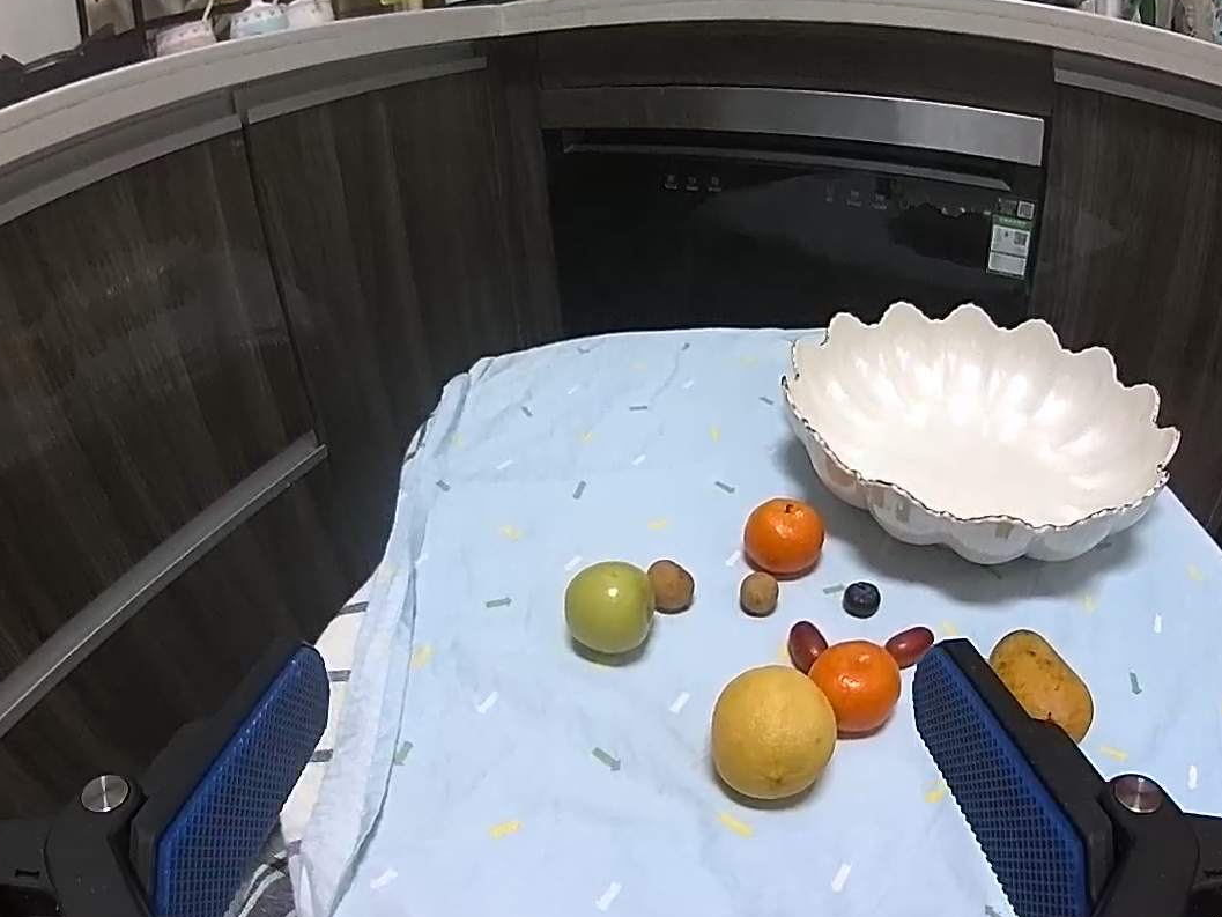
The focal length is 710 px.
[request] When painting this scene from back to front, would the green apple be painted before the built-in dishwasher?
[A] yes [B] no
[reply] B
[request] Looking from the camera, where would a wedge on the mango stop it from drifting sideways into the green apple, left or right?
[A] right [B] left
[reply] B
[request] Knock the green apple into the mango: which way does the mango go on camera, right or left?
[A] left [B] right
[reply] B
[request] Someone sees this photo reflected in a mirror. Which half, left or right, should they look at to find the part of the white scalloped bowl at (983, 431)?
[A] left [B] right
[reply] A
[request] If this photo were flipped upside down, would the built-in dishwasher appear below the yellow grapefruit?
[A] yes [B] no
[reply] A
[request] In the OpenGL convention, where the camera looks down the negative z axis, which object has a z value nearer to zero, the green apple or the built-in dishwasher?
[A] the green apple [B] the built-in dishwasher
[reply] A
